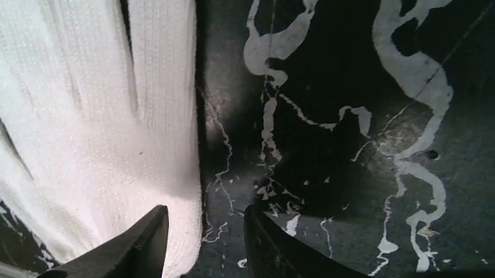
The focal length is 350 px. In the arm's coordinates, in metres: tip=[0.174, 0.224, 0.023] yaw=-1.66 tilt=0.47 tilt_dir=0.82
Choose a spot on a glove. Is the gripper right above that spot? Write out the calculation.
Glove: at (82, 137)
Going straight down, the gripper lands at: (217, 196)
Error right in the image ≈ -0.062 m
Error up in the image ≈ 0.022 m
Image right, in the arm's axes = (cos(yaw), sin(yaw)) = (cos(-1.66), sin(-1.66)) = (-0.089, -0.996)
Image up, in the arm's axes = (-sin(yaw), cos(yaw)) = (0.996, -0.089)
Move = error right × image right + error up × image up = -0.062 × (-0.089, -0.996) + 0.022 × (0.996, -0.089) = (0.027, 0.060) m
Target = tip + move = (0.174, 0.224) + (0.027, 0.060) = (0.201, 0.284) m
Distance to move = √(0.027² + 0.060²) = 0.066 m
Lined up (within 0.02 m)? 0.066 ≥ 0.02, so no
